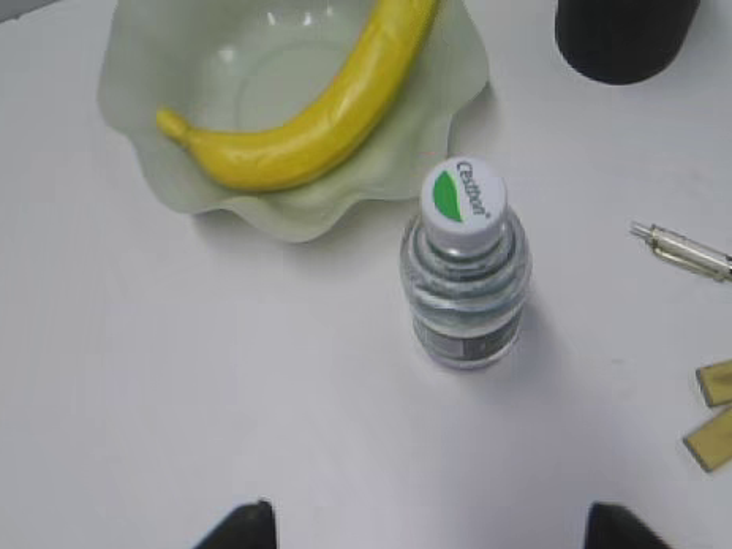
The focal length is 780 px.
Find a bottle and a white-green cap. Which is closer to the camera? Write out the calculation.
Bottle: at (467, 265), depth ≈ 30.7 cm
White-green cap: at (464, 198), depth ≈ 27.8 cm
Comparison: 27.8 < 30.7
Closer: white-green cap
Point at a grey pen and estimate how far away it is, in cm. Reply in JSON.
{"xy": [671, 246], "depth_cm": 43.5}
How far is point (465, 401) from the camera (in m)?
0.432
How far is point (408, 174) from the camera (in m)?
0.438
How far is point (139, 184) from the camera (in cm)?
47.9
